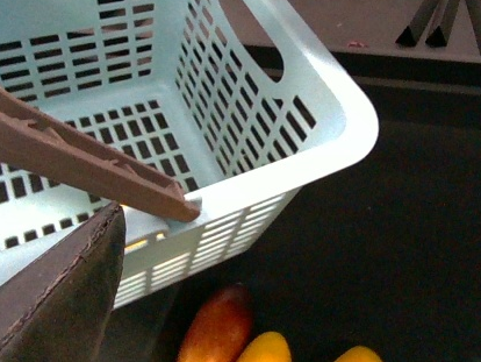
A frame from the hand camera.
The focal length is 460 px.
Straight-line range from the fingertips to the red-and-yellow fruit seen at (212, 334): 39.4 cm.
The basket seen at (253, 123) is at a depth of 38.4 cm.
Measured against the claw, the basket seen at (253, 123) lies left.
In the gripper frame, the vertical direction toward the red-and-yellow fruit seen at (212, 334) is down.
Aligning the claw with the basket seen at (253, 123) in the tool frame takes 2.8 cm to the left and 12.6 cm down.
